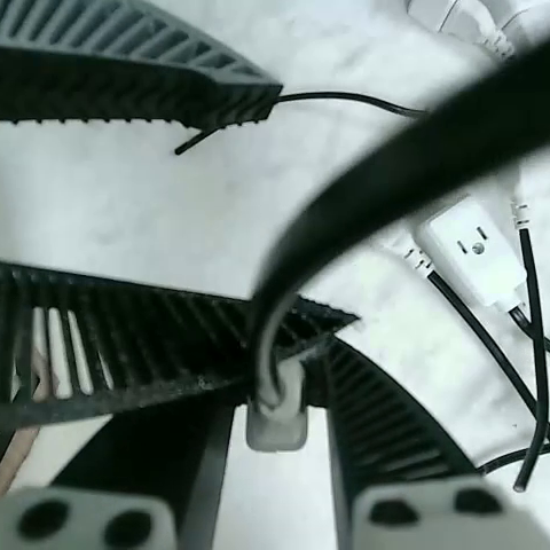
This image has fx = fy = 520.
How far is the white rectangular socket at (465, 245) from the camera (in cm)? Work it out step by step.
Physical span ≈ 5.5 cm
Edges: (442, 212), (508, 308)
Span in the image = √((508 − 442)² + (308 − 212)²) = 116 px
Depth = focal length × physical span ÷ span in the image = 520 × 5.5 ÷ 116 = 24.7 cm
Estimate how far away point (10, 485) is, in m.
0.228
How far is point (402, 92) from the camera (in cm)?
27.4
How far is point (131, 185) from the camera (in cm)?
25.7
